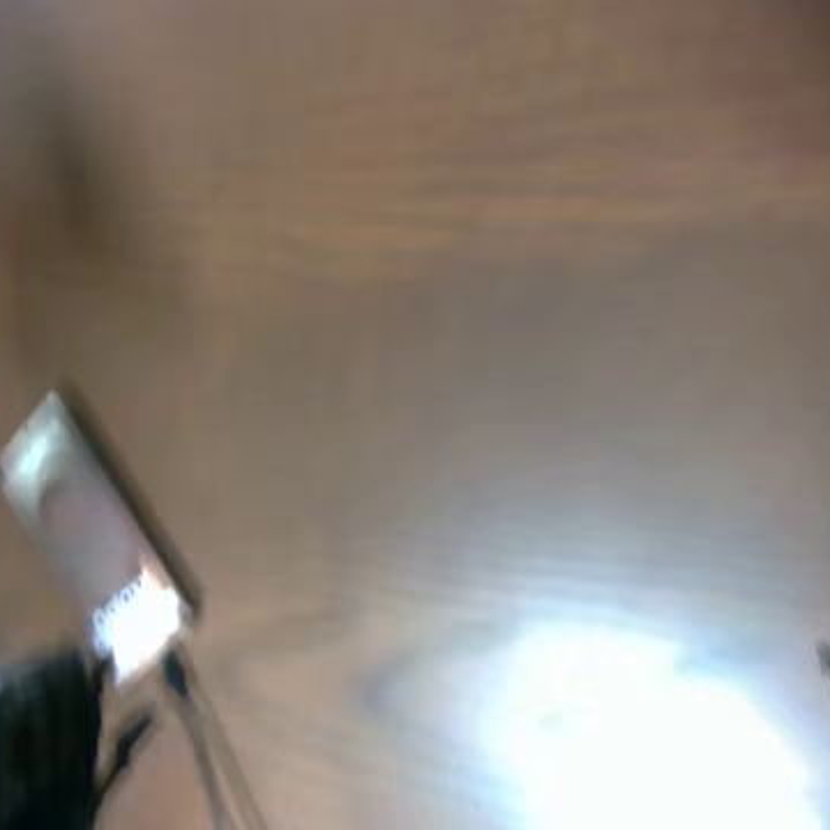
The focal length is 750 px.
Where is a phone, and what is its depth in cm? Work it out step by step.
Pixel: (95, 531)
Edge pixels: (29, 417), (164, 651)
Apparent size = √((164 - 29)² + (651 - 417)²) = 270 px
Physical size ≈ 17.6 cm
Distance from the camera = focal length · physical size / apparent size = 750 · 17.6 / 270 = 48.9 cm
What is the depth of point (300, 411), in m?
0.41
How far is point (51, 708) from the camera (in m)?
0.08
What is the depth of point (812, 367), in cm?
31.5
